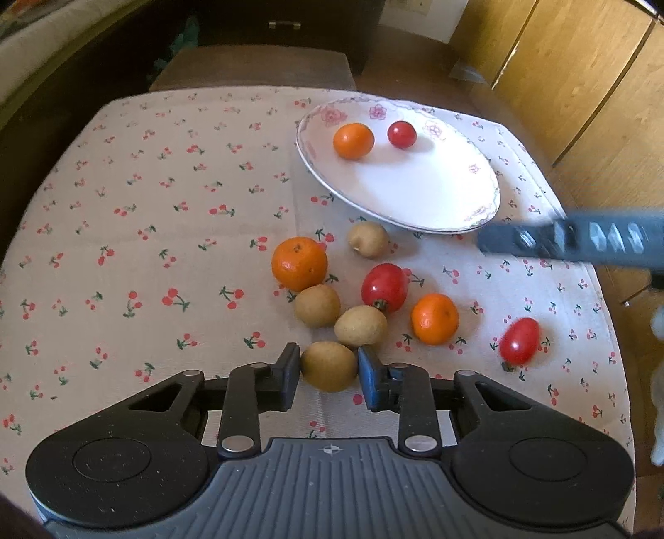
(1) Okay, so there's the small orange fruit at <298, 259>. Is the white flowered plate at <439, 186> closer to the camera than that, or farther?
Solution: farther
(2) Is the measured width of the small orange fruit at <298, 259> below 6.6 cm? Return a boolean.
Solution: true
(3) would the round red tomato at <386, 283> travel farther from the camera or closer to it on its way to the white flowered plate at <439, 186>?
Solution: farther
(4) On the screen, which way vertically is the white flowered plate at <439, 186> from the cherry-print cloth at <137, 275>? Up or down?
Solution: up
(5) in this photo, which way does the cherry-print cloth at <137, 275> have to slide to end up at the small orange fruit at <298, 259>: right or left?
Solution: right
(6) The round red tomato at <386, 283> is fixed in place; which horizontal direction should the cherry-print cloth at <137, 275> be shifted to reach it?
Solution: right
